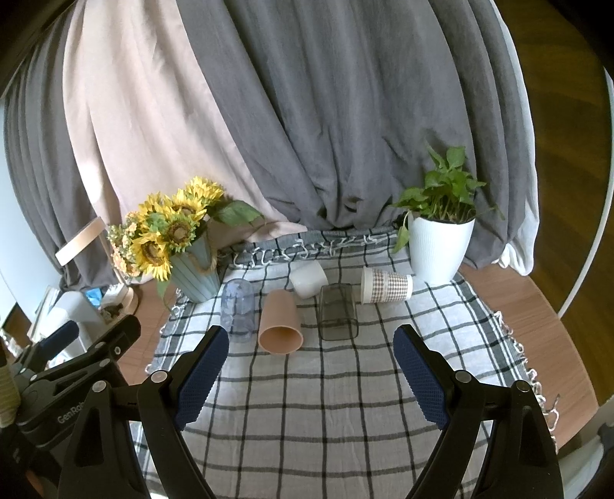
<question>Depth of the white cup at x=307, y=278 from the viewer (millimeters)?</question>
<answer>456 mm</answer>
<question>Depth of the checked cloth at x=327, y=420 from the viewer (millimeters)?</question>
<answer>280 mm</answer>
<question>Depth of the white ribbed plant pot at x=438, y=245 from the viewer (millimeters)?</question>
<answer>381 mm</answer>
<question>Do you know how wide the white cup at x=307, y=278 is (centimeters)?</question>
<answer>6.5 cm</answer>
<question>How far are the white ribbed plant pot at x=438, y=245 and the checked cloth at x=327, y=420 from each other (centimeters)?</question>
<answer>34.3 cm</answer>
